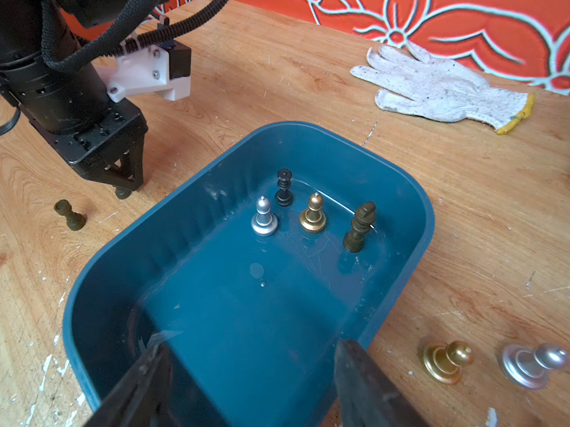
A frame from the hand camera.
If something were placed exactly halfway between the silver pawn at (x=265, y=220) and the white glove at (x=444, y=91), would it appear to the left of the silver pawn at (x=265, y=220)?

no

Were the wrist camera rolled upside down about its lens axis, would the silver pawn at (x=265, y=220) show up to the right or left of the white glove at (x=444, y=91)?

right

